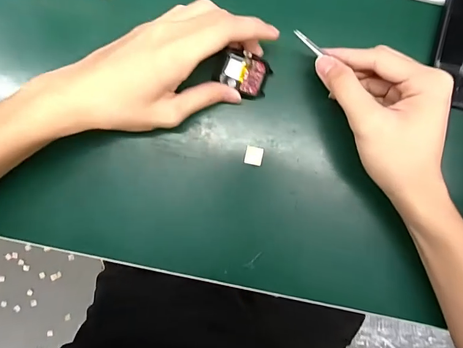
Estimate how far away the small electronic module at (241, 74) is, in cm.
31.8
